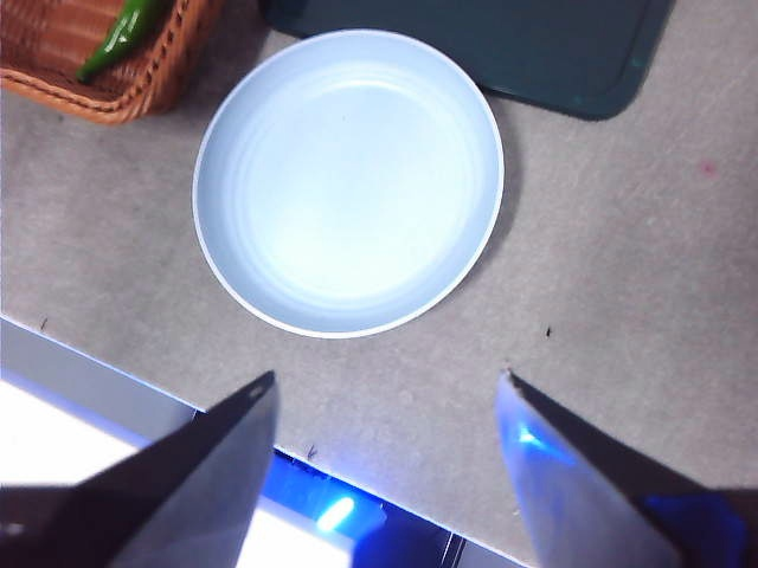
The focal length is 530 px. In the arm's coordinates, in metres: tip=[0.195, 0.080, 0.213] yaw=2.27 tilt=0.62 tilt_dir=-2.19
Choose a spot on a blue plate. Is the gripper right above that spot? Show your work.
Blue plate: at (349, 178)
Where the gripper would land: (447, 408)
Offset right in the picture: about -0.063 m
Offset up in the picture: about 0.149 m
Picture right, in the arm's axes = (cos(yaw), sin(yaw)) = (cos(2.27), sin(2.27)) = (-0.644, 0.765)
Picture up, in the arm's axes = (-sin(yaw), cos(yaw)) = (-0.765, -0.644)
Move = offset right * picture right + offset up * picture up = -0.063 * (-0.644, 0.765) + 0.149 * (-0.765, -0.644) = (-0.073, -0.144) m
New position = tip + move = (0.195, 0.080) + (-0.073, -0.144) = (0.122, -0.064) m
Length of the move = sqrt((-0.073)^2 + (-0.144)^2) = 0.161 m
Lined up (within 0.02 m)? 0.161 >= 0.02, so no
